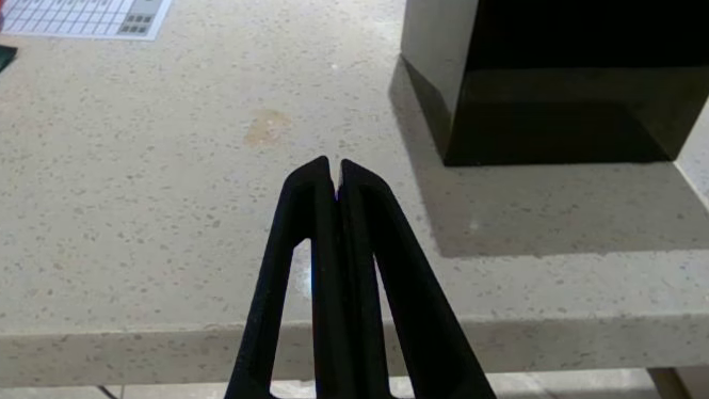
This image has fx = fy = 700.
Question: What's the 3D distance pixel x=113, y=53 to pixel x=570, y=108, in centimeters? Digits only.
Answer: 30

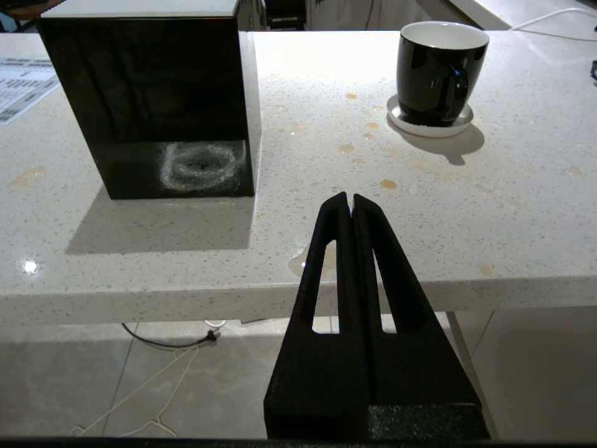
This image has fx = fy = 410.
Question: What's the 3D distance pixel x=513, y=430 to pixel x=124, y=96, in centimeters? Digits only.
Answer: 103

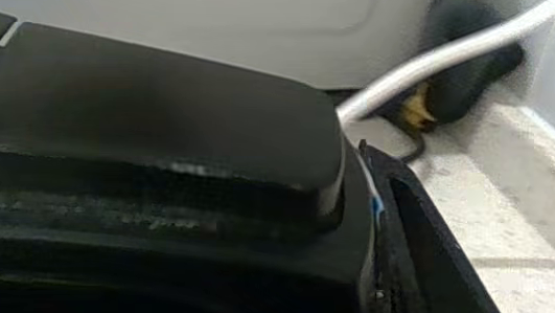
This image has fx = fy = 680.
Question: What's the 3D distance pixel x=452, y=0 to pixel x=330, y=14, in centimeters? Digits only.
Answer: 8

